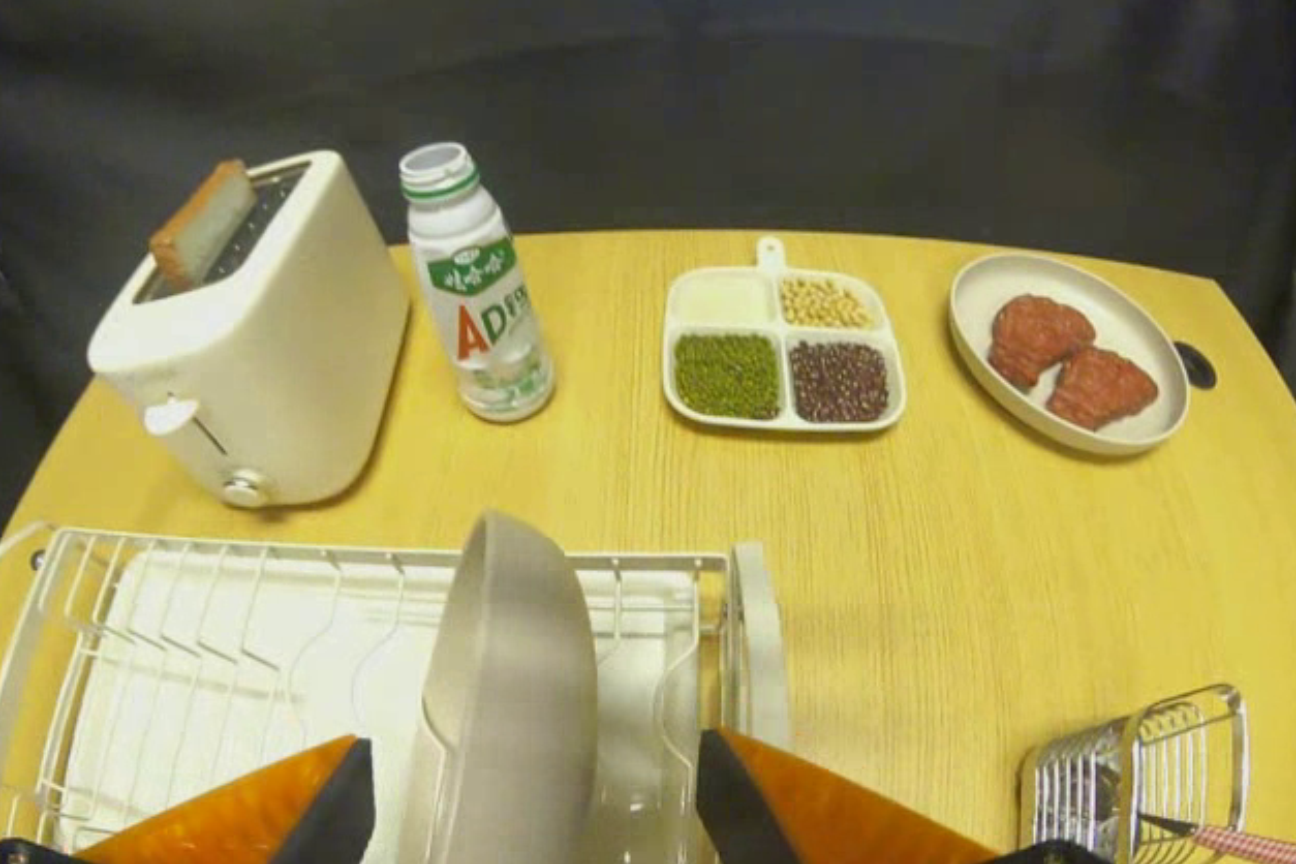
### If the image were rotated 90 degrees clockwise, would the bottle located at 476,290 be below or above the toaster?
Below.

### From this camera angle, which side of the toaster should you search to find the bottle located at 476,290: left or right?
Right.

### To tow the dish rack located at 180,672 toward the nearer side edge of the picture, do you pull it left?
Yes.

